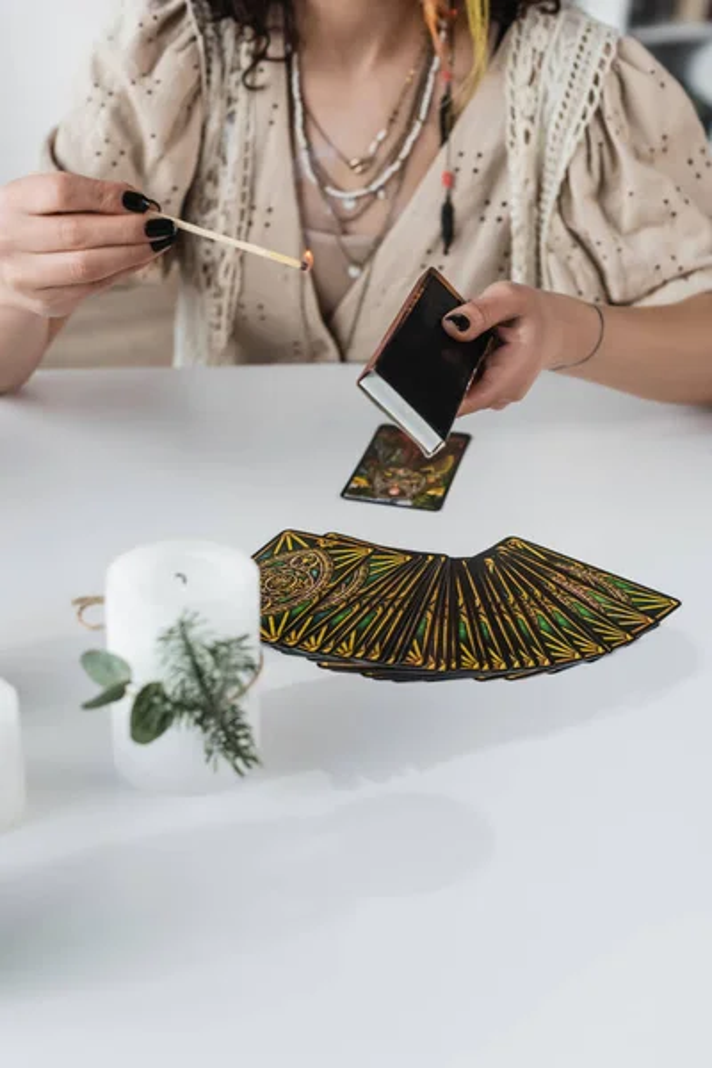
I'd like to know which is nearer the camera: the pearl necklace at [388, 171] or the white candle at [139, 632].
the white candle
Please estimate how far the white candle at [139, 632] lies from the pearl necklace at [388, 171].
0.783 m
What's the minimum gripper opening that fits around the pearl necklace at [388, 171]?
0.119 m
